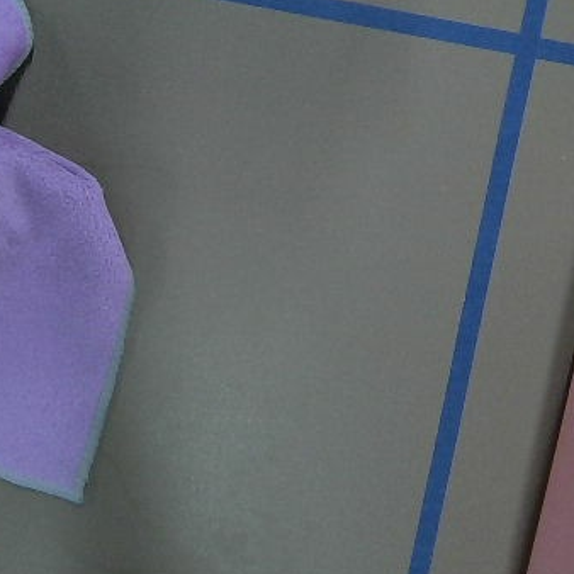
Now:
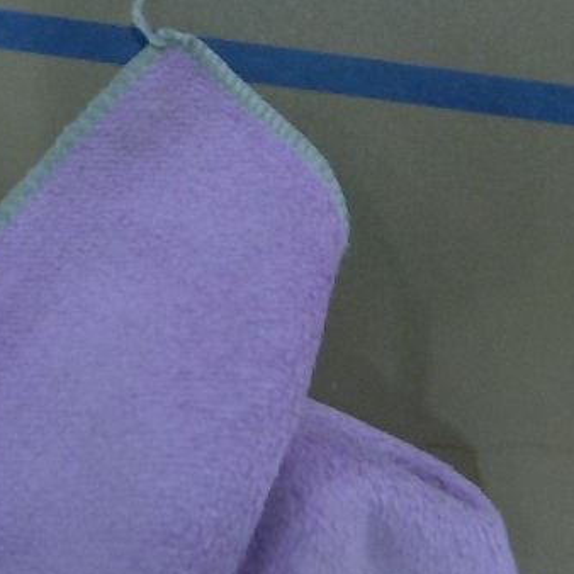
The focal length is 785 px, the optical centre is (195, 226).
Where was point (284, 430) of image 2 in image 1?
out of view
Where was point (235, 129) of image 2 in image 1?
out of view
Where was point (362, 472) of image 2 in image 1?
[13, 147]
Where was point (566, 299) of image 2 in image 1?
[157, 85]
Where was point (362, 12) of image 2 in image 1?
out of view
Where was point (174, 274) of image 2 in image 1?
out of view
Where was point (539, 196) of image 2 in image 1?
[144, 27]
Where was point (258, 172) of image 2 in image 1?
out of view
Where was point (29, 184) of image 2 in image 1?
out of view
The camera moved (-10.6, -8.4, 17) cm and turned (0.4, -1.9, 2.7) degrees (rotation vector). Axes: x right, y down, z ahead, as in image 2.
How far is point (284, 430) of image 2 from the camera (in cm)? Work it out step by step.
Match in image 1: out of view, so can't triangulate
Depth ≈ 16.2 cm
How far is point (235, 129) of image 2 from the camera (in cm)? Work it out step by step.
Match in image 1: out of view, so can't triangulate
Depth ≈ 20.1 cm
